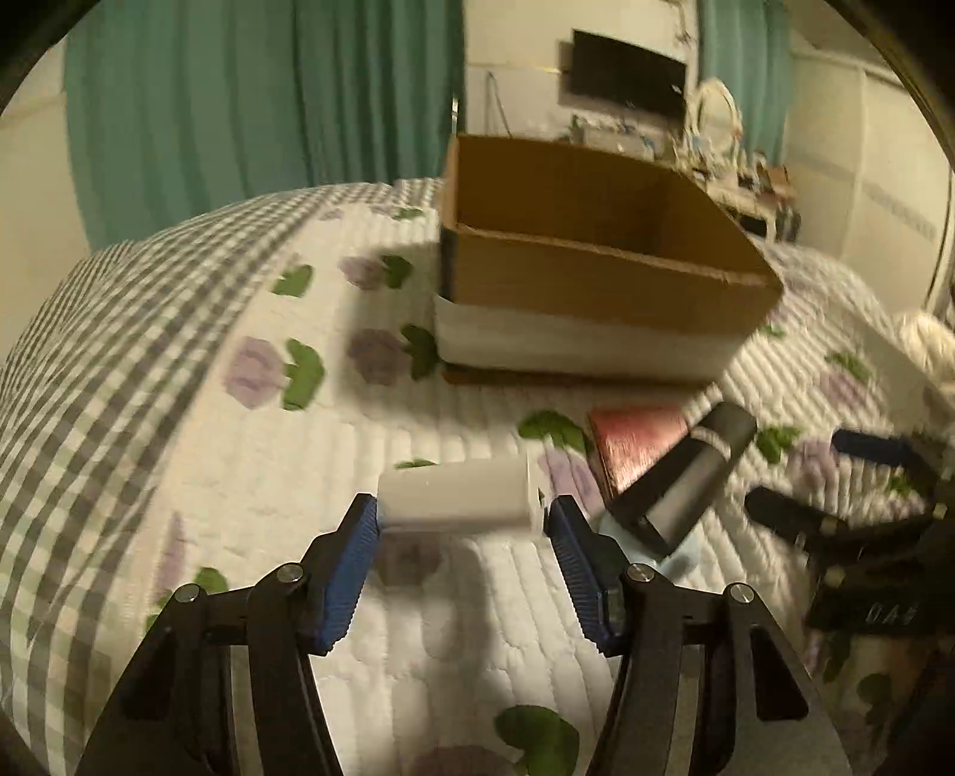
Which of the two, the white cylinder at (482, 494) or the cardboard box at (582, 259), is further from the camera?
The cardboard box lies farther out.

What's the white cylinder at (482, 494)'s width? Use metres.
Around 0.023 metres across.

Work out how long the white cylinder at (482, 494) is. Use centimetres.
5.4 centimetres, roughly.

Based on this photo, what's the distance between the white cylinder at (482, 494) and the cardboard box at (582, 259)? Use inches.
Straight line: 4.6 inches.

